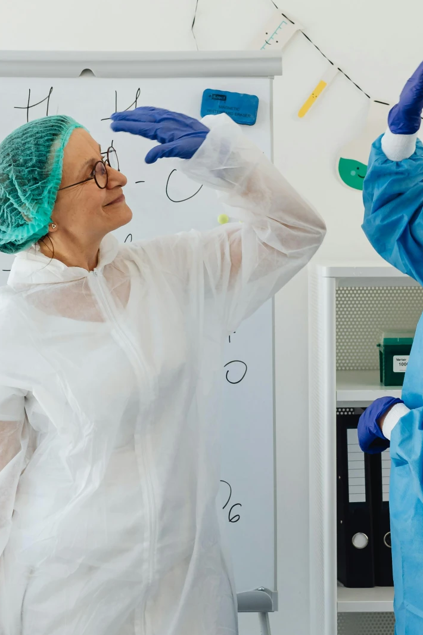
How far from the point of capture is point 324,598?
239 centimetres

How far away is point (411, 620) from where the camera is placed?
1.83 m

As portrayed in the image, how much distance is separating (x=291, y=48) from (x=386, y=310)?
29.1 inches

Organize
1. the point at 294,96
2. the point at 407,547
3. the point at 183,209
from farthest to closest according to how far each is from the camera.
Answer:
the point at 294,96 → the point at 183,209 → the point at 407,547

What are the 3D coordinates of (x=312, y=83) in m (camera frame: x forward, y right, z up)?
(2.76, 0.27, 0.62)

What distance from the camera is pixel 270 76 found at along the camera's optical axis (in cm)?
234

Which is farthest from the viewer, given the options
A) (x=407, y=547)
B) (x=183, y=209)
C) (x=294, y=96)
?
(x=294, y=96)

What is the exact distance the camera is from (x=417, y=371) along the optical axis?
1.87 metres

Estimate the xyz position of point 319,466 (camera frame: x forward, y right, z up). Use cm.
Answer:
(249, 25, -34)

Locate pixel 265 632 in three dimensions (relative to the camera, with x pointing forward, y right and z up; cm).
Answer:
(241, 12, -69)

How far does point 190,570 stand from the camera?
75.0 inches

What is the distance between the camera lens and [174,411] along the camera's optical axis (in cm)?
193

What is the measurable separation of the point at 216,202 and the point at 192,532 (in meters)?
0.75

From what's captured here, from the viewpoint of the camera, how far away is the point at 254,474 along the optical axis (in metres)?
2.38

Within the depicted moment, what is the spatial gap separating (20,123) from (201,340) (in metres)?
0.72

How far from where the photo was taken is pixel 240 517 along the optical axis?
239cm

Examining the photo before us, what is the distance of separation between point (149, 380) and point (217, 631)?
0.46 meters

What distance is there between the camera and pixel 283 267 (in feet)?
6.66

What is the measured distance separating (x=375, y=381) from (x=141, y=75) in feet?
3.01

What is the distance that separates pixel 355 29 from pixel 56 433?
145 cm

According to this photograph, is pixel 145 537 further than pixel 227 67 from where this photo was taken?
No

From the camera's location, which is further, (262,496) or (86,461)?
(262,496)
